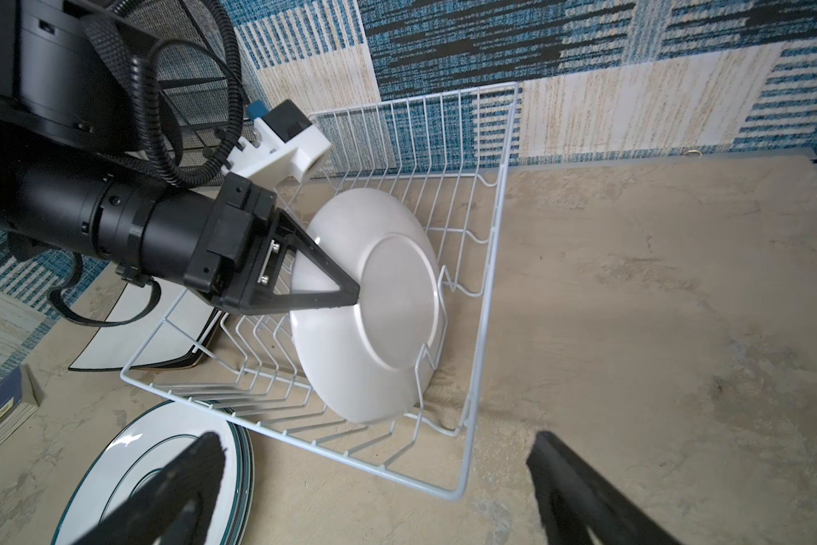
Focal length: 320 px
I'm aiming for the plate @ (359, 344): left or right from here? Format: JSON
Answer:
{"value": "left"}
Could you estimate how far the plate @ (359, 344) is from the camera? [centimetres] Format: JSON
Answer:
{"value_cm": 24}
